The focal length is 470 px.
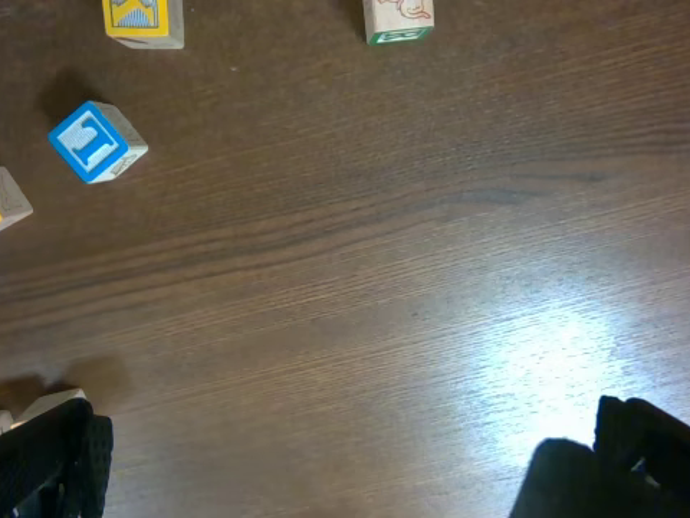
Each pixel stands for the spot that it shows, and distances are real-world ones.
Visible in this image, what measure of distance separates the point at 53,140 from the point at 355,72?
0.163 metres

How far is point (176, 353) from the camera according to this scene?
11.53 inches

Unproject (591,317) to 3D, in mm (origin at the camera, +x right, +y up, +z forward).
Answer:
(162, -38, 311)

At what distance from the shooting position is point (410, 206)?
0.283 metres

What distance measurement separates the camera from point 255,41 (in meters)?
0.254

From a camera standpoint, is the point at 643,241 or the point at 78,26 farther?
the point at 643,241

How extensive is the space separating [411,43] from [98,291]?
0.236m

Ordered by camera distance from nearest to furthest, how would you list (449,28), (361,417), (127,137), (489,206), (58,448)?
(58,448) < (127,137) < (449,28) < (489,206) < (361,417)

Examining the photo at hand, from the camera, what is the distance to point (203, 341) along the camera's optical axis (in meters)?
0.293

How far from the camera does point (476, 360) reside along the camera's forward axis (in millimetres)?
311

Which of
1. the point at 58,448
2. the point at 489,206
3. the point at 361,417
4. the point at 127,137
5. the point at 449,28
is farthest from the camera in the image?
the point at 361,417

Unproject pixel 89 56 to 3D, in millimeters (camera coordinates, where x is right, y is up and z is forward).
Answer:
(-140, 111, 249)

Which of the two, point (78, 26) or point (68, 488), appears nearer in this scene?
point (68, 488)

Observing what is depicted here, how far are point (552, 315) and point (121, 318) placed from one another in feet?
0.904

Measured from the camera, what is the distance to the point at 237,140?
0.266 meters

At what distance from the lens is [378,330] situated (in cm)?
30.1

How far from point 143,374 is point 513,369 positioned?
0.798ft

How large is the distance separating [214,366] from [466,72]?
235 mm

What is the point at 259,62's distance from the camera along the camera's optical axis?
0.257 meters

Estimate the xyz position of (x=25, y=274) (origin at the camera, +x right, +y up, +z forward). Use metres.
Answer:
(-0.194, -0.009, 0.273)

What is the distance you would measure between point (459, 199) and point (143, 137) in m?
0.189

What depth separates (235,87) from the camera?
10.20 inches

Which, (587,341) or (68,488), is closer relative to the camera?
(68,488)
